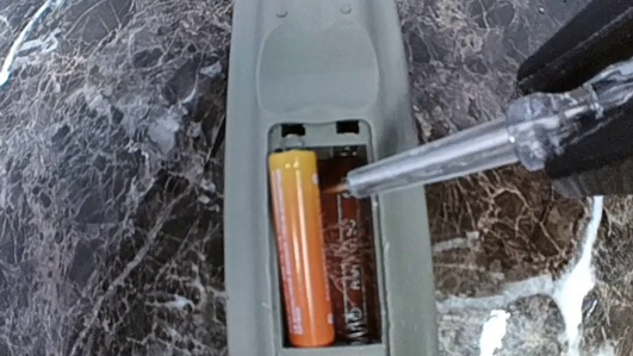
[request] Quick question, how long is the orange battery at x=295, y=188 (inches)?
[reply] 1.7 in.
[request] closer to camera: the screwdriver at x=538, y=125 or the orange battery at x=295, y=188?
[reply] The screwdriver.
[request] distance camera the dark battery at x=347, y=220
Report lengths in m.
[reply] 0.096 m.
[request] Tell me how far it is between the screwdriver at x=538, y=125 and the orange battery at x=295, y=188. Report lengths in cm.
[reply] 5.2 cm.
